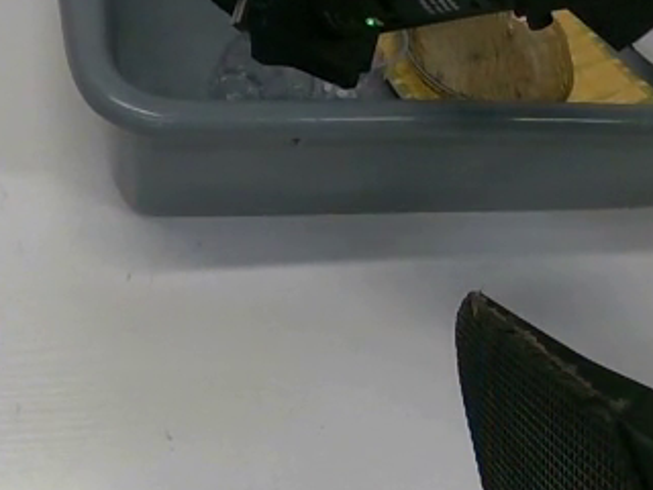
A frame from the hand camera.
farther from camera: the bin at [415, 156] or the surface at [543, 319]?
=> The surface at [543, 319].
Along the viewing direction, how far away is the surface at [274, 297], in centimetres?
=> Approx. 50.7 cm.
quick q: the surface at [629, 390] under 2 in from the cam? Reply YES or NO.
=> NO.
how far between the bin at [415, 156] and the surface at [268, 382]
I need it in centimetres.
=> Approx. 15.9 cm.
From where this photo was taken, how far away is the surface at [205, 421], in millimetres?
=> Approx. 456 mm.
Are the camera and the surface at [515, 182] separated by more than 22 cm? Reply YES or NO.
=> YES.
